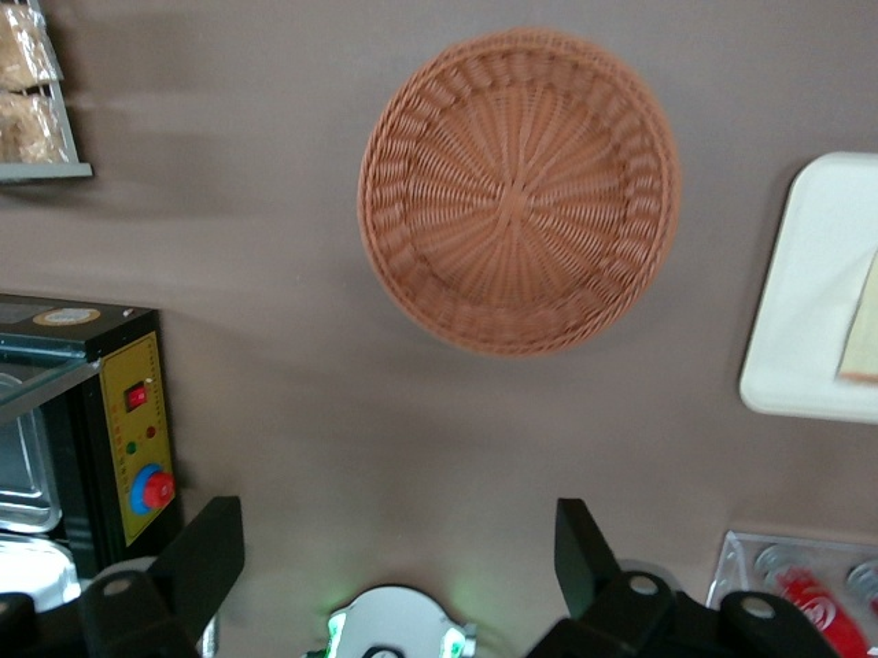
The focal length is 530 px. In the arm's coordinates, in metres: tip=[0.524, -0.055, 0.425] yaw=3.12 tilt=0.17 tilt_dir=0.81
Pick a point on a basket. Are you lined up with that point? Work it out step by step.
Basket: pixel (520, 189)
Where the gripper would land: (474, 271)
Offset right in the image ≈ 0.046 m
Offset up in the image ≈ 0.082 m
Image right, in the arm's axes = (cos(yaw), sin(yaw)) = (cos(3.12), sin(3.12)) = (-1.000, 0.022)
Image up, in the arm's axes = (-sin(yaw), cos(yaw)) = (-0.022, -1.000)
Move = offset right × image right + offset up × image up = 0.046 × (-1.000, 0.022) + 0.082 × (-0.022, -1.000) = (-0.048, -0.081) m
Goal = tip + move = (0.524, -0.055) + (-0.048, -0.081) = (0.476, -0.136) m
Length of the move = √((-0.048)² + (-0.081)²) = 0.094 m
Lined up (within 0.02 m)? 0.094 ≥ 0.02, so no
